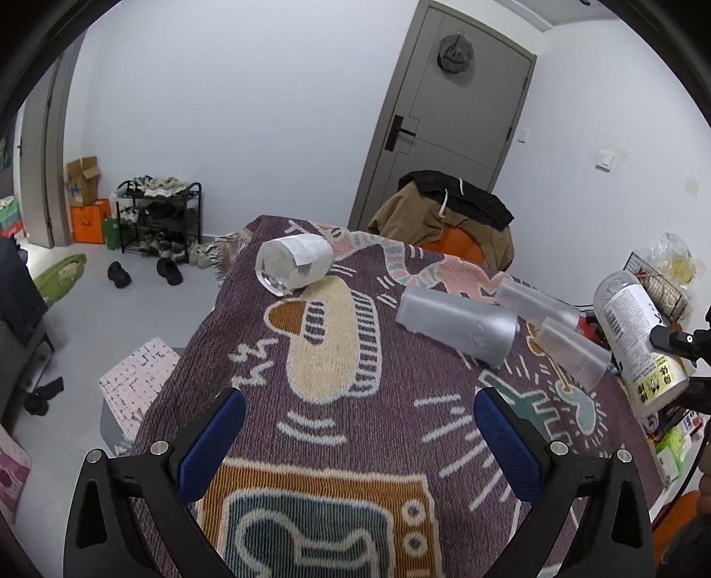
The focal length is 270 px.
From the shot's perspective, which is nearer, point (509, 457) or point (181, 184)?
point (509, 457)

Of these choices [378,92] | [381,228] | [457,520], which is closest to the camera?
[457,520]

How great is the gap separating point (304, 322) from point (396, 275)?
0.217m

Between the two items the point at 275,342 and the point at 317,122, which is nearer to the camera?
the point at 275,342

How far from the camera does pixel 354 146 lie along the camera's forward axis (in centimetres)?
142.8

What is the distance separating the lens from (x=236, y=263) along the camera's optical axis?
32.1 cm

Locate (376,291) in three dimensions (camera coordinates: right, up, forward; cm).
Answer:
(2.8, 2.8, 42.1)

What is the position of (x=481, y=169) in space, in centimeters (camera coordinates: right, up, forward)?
(82.5, 93.5, 153.2)

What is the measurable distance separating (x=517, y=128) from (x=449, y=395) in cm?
191.8

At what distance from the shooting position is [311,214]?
1.681 metres

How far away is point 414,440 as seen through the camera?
23.1 cm

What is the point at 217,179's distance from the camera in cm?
145.1

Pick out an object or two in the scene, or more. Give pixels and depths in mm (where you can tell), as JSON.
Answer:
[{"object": "bench", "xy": [400, 444], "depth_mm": 224}, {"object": "white-wrapped glass", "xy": [296, 265]}]

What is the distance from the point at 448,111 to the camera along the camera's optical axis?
129.0 centimetres

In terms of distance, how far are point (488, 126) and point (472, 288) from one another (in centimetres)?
153.2

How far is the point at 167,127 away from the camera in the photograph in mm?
1148

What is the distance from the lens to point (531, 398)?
1.029ft

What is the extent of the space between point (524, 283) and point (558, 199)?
916 mm
